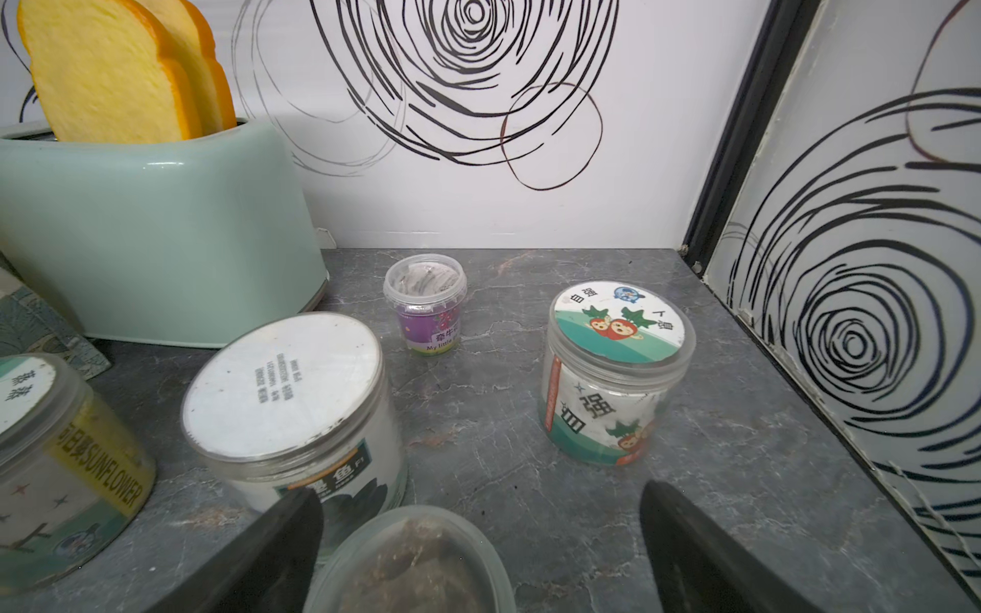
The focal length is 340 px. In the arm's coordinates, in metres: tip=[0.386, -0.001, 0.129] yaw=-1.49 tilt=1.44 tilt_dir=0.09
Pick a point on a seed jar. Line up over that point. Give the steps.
Seed jar: at (76, 469)
Where the gripper would land: (486, 590)
Gap right in the picture ≈ -0.212 m
Gap up in the picture ≈ 0.048 m
Picture right, in the arm's axes = (cos(yaw), sin(yaw)) = (cos(-1.49), sin(-1.49)) = (0.081, -0.997)
Picture up, in the arm's axes = (-sin(yaw), cos(yaw)) = (0.997, 0.081)
Move = gap right * picture right + gap up * picture up = -0.212 * (0.081, -0.997) + 0.048 * (0.997, 0.081) = (0.031, 0.215) m
Target = tip + move = (0.386, -0.001) + (0.031, 0.215) = (0.417, 0.214) m
Distance to move = sqrt(0.031^2 + 0.215^2) = 0.217 m
Lined up before moving (within 0.02 m)? 0.217 >= 0.02, so no
